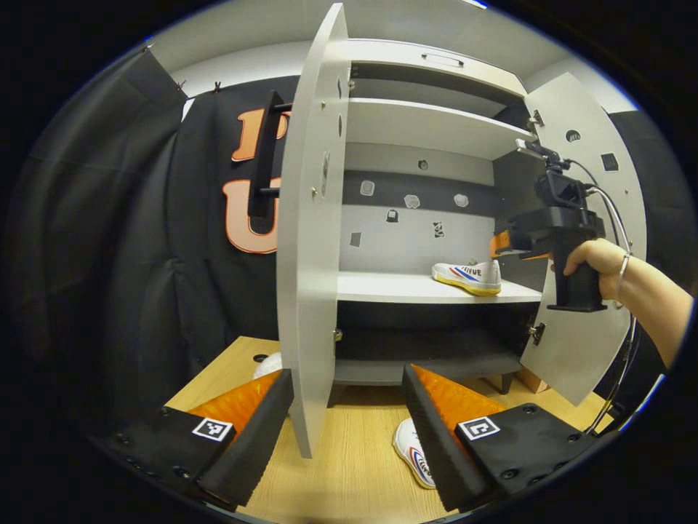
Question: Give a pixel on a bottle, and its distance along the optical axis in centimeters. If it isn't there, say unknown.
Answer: unknown

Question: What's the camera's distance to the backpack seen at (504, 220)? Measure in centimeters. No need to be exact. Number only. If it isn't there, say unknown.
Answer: unknown

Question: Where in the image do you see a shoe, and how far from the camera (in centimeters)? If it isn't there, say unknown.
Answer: (468, 276), 41cm

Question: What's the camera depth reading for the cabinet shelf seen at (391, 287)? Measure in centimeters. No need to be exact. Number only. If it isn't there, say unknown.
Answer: 45

